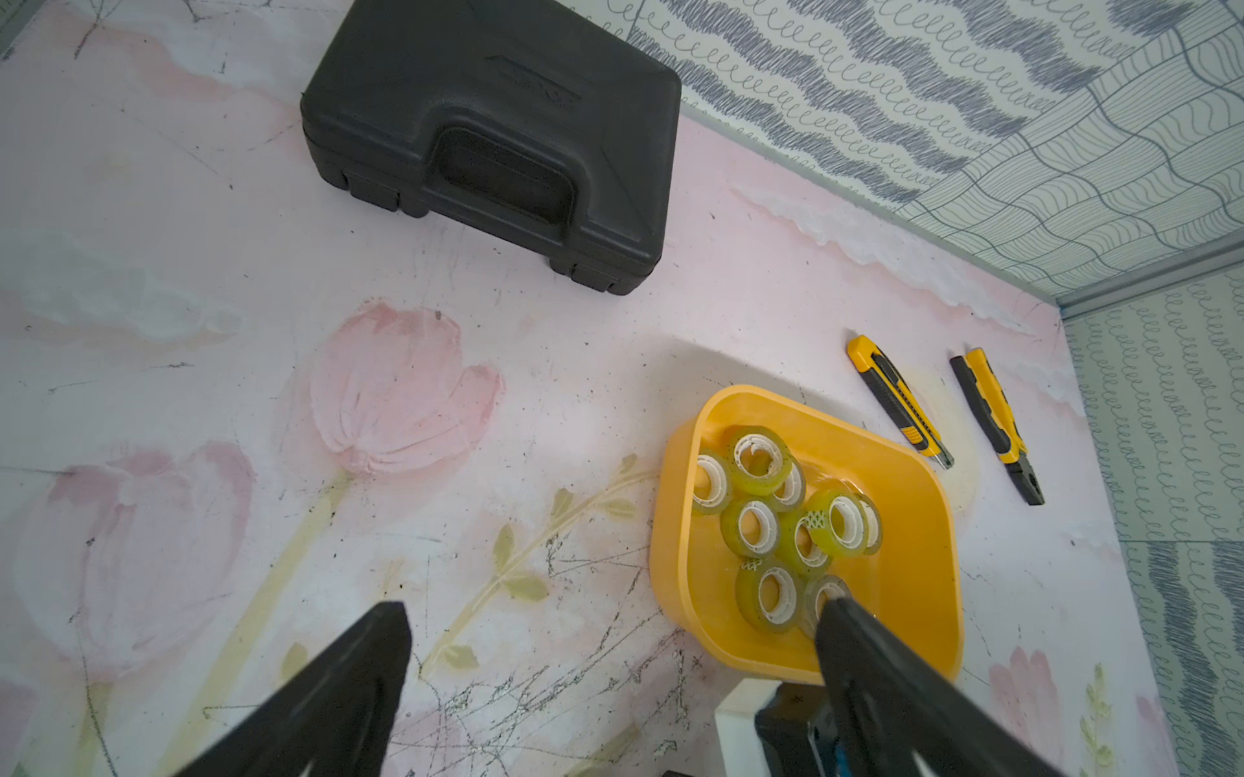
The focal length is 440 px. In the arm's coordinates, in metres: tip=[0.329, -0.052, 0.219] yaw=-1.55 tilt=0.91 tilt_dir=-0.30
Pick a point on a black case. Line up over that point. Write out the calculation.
Black case: pixel (486, 111)
Going straight down, the gripper lands at: (492, 586)
Gap right in the image ≈ -0.040 m
Gap up in the image ≈ 0.265 m
Image right, in the arm's axes = (cos(yaw), sin(yaw)) = (cos(-1.55), sin(-1.55)) = (0.021, -1.000)
Image up, in the arm's axes = (-sin(yaw), cos(yaw)) = (1.000, 0.021)
Move = gap right * image right + gap up * image up = -0.040 * (0.021, -1.000) + 0.265 * (1.000, 0.021) = (0.264, 0.046) m
Goal = tip + move = (0.329, -0.052) + (0.264, 0.046) = (0.593, -0.006) m
Length of the move = sqrt(0.264^2 + 0.046^2) = 0.268 m
Lined up before the move (within 0.02 m)? 0.268 >= 0.02, so no
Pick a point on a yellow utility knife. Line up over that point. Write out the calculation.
Yellow utility knife: pixel (878, 370)
Going straight down, the gripper lands at: (492, 586)
Gap right in the image ≈ 0.355 m
Gap up in the image ≈ 0.177 m
Image right, in the arm's axes = (cos(yaw), sin(yaw)) = (cos(-1.55), sin(-1.55)) = (0.021, -1.000)
Image up, in the arm's axes = (-sin(yaw), cos(yaw)) = (1.000, 0.021)
Move = gap right * image right + gap up * image up = 0.355 * (0.021, -1.000) + 0.177 * (1.000, 0.021) = (0.184, -0.351) m
Goal = tip + move = (0.329, -0.052) + (0.184, -0.351) = (0.513, -0.403) m
Length of the move = sqrt(0.184^2 + (-0.351)^2) = 0.396 m
Lined up before the move (within 0.02 m)? 0.396 >= 0.02, so no
